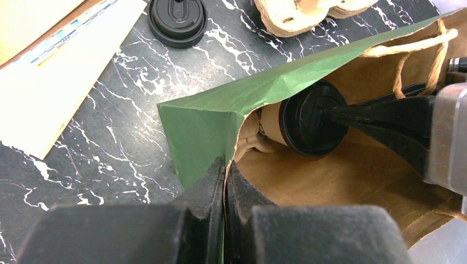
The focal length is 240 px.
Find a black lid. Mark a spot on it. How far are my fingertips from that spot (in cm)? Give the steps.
Where the fingertips would meet: at (225, 162), depth ≈ 14.9 cm
Black lid: at (177, 16), depth ≈ 34.3 cm
Ahead = object depth − fingertip depth = 34.3 − 14.9 = 19.4 cm
Right of the fingertips ≈ -7.2 cm
Down from the fingertips ≈ -18.8 cm
Distance = √(ahead² + right² + down²) = √(19.4² + (-7.2)² + (-18.8)²) = 28.0 cm
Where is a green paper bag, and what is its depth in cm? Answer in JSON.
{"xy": [360, 174], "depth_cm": 22.8}
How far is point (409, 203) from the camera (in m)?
0.173
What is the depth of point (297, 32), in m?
0.359
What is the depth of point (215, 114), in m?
0.136
